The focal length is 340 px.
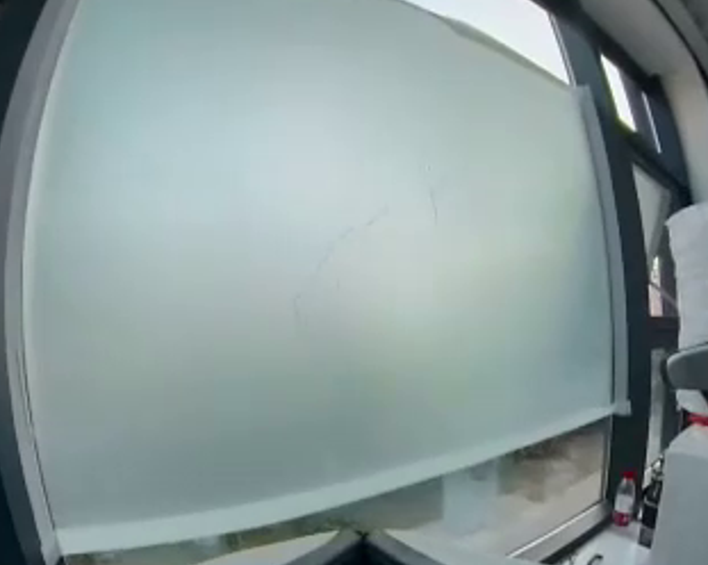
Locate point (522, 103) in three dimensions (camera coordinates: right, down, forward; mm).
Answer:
(518, -585, 1009)

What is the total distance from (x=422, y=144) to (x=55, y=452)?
3.145 ft

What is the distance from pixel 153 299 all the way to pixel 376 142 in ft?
1.799

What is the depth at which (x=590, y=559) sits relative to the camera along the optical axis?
0.669 meters

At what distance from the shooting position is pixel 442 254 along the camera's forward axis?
77.7 centimetres

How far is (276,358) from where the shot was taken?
59.1 centimetres

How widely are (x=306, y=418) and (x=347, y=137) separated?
1.881ft

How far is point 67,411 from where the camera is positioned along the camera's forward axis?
43.9cm

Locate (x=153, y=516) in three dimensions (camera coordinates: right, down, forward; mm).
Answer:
(-353, 382, 450)

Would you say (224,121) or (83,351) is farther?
(224,121)

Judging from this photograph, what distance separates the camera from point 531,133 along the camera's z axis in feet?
3.289

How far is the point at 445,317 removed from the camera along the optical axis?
0.753 metres

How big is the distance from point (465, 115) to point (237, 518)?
107.4 centimetres

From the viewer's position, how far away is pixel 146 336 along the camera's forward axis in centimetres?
51.5

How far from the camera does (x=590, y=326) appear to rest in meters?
0.999

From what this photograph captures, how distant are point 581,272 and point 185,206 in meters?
1.115

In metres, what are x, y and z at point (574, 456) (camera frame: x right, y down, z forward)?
(0.757, 0.556, 0.932)

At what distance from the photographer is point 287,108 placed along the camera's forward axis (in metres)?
0.684

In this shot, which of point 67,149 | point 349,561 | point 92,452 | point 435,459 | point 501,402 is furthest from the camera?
point 501,402

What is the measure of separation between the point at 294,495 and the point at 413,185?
2.276 ft

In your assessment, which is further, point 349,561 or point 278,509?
point 278,509

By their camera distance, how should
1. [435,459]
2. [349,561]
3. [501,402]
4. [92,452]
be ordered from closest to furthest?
[349,561], [92,452], [435,459], [501,402]

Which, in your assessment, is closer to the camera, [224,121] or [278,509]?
[278,509]
